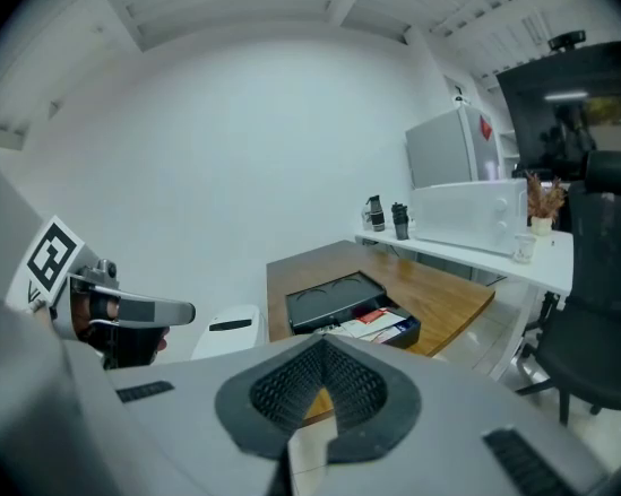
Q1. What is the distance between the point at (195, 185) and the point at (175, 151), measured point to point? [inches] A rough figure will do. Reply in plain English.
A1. Straight-line distance, the point at (195, 185) to the point at (175, 151): 11 inches.

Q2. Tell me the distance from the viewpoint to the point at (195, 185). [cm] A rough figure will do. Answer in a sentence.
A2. In this image, the depth of the point at (195, 185) is roughly 94 centimeters.

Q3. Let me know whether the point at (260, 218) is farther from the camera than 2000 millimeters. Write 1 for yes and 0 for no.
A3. 0

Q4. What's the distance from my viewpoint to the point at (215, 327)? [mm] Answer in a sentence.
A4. Along the camera's viewing axis, the point at (215, 327) is 918 millimeters out.

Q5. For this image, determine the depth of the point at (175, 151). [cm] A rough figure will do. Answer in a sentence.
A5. The depth of the point at (175, 151) is 87 centimeters.

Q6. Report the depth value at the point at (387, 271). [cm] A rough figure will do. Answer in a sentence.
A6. The point at (387, 271) has a depth from the camera of 62 centimeters.

